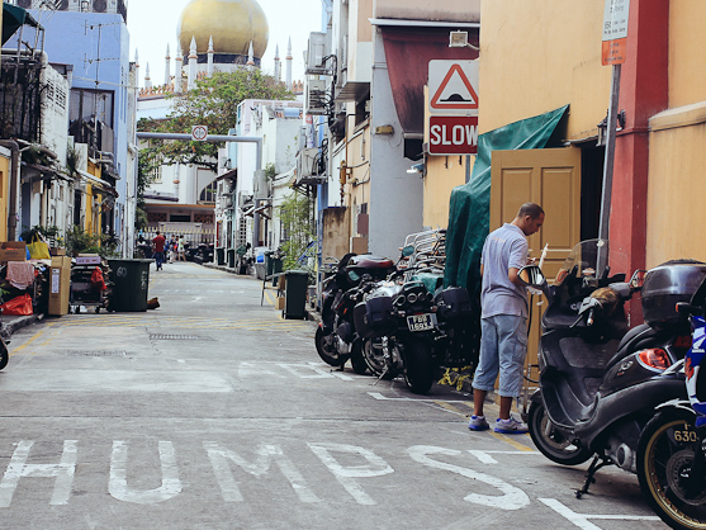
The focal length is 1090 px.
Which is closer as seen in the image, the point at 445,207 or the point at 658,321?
the point at 658,321

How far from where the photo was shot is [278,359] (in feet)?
48.9

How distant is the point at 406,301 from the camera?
11903 millimetres

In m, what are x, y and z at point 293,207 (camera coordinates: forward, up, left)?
(37.41, 1.98, 2.05)

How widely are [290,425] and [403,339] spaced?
9.63ft

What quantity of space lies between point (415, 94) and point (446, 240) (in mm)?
12481

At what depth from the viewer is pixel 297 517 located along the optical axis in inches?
235

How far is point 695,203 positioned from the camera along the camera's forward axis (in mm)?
9710

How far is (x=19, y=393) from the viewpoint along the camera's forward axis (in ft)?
35.4

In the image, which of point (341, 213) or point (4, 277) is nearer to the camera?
point (4, 277)

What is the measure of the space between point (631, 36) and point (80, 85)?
40.9 metres

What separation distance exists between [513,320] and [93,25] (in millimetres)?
43747

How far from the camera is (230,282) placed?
4281cm

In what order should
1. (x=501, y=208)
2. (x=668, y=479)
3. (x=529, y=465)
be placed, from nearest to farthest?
(x=668, y=479) < (x=529, y=465) < (x=501, y=208)

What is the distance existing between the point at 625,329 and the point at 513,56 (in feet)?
24.6

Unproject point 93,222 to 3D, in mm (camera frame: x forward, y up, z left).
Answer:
(48639, 1913, 11692)

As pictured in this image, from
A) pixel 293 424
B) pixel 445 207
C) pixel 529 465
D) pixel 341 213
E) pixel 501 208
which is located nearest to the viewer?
pixel 529 465

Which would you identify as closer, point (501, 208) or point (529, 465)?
point (529, 465)

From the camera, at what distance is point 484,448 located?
852 cm

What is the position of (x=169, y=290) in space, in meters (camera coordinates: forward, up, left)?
(33.64, -0.81, 5.71)

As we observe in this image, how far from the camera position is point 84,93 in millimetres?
48322

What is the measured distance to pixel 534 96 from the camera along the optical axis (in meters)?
13.6

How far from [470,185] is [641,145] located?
2820 mm
